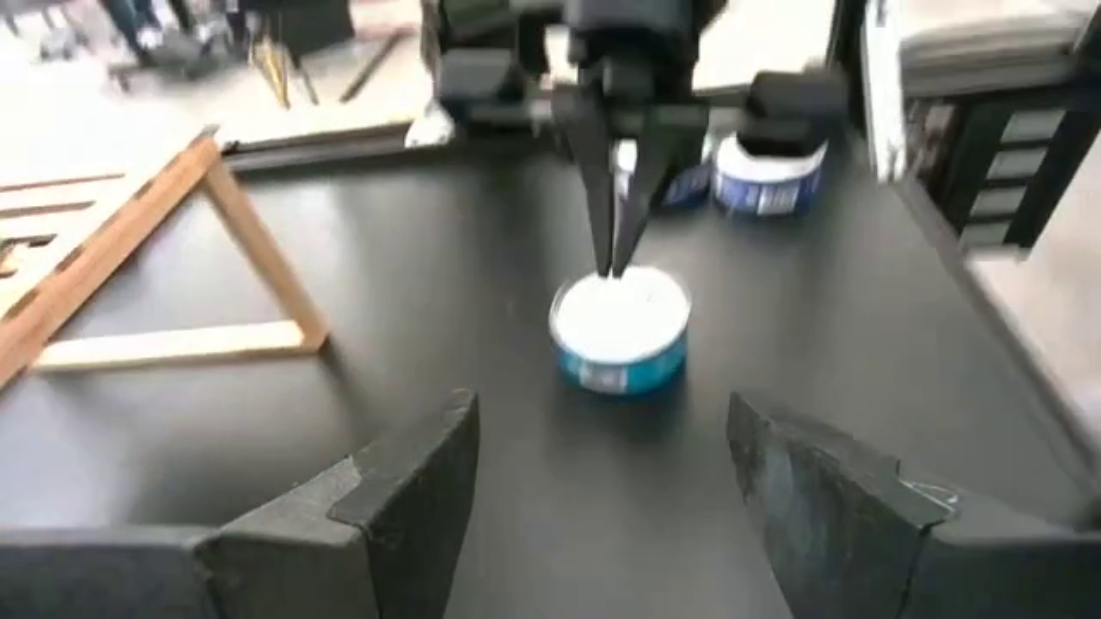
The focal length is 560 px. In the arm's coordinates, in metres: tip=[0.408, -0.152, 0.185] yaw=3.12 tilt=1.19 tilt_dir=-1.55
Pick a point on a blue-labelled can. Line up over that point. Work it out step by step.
Blue-labelled can: at (685, 195)
Where the gripper would land: below the picture
Error right in the picture ~ 0.081 m
Error up in the picture ~ 0.352 m
Picture right, in the arm's axes = (cos(yaw), sin(yaw)) = (cos(3.12), sin(3.12)) = (-1.000, 0.022)
Picture up, in the arm's axes = (-sin(yaw), cos(yaw)) = (-0.022, -1.000)
Move = error right * picture right + error up * picture up = 0.081 * (-1.000, 0.022) + 0.352 * (-0.022, -1.000) = (-0.089, -0.350) m
Goal = tip + move = (0.408, -0.152) + (-0.089, -0.350) = (0.319, -0.502) m
Distance to move = sqrt((-0.089)**2 + (-0.350)**2) = 0.361 m
Lined up already (within 0.02 m)? 0.361 >= 0.02, so no
